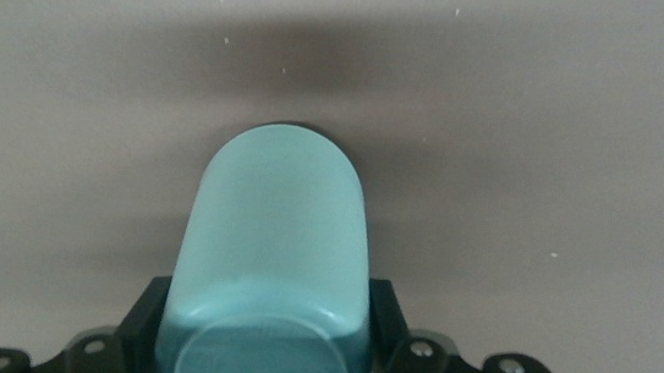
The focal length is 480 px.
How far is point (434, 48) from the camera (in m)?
0.183
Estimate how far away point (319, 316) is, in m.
0.120
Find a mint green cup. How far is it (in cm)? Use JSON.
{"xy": [263, 335], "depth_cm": 12.0}
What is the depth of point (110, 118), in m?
0.191
